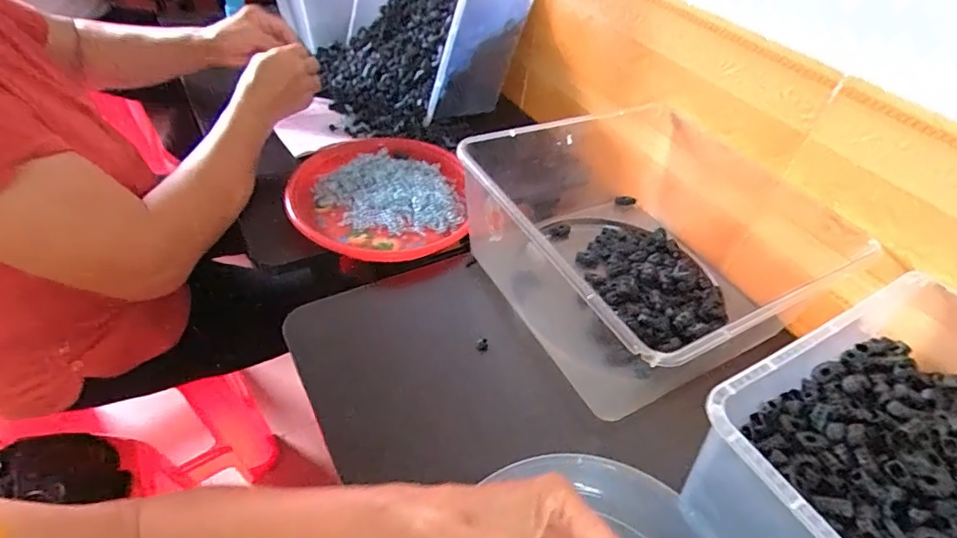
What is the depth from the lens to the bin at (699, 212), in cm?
52.8
